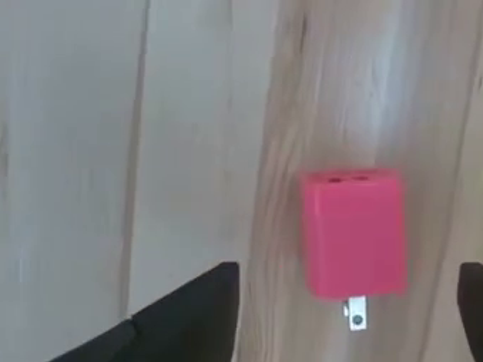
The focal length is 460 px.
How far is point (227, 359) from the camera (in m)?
0.10
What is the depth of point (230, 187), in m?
0.17
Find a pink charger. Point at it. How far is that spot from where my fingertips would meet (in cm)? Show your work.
Where the fingertips would meet: pixel (352, 279), depth ≈ 10.9 cm
Pink charger: pixel (355, 234), depth ≈ 14.9 cm
Ahead = object depth − fingertip depth = 14.9 − 10.9 = 4.0 cm
Right of the fingertips ≈ 0.5 cm
Down from the fingertips ≈ -0.8 cm
Total distance = √(ahead² + right² + down²) = √(4.0² + 0.5² + (-0.8)²) = 4.1 cm
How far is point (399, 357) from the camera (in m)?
0.20
